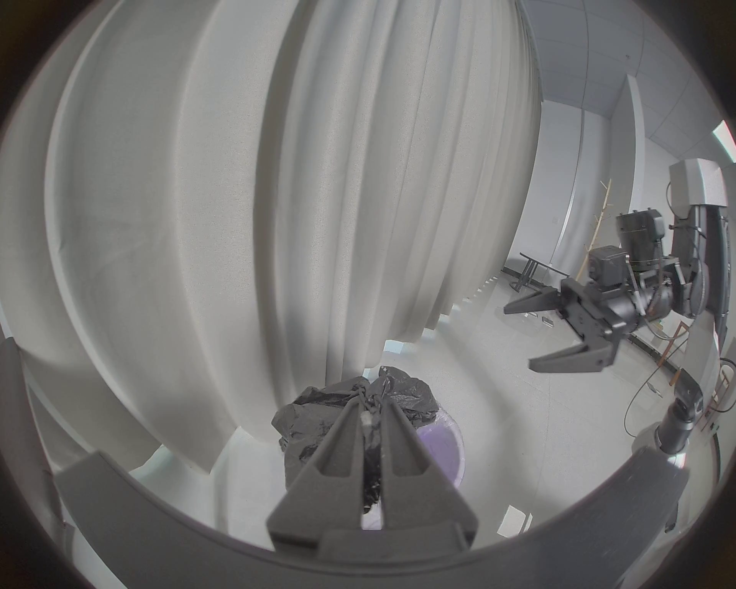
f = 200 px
Prompt: How far is the surface at (443, 287) from me, looking through this camera?
A. 37 cm B. 24 cm C. 57 cm D. 89 cm
Response: D

Prompt: Straight-line distance, the surface at (447, 397) to the surface at (383, 204)?
A. 31 cm B. 145 cm C. 14 cm D. 67 cm
Response: D

Prompt: What's the depth of the surface at (235, 147) in this frame?
A. 15 cm B. 24 cm
Response: A

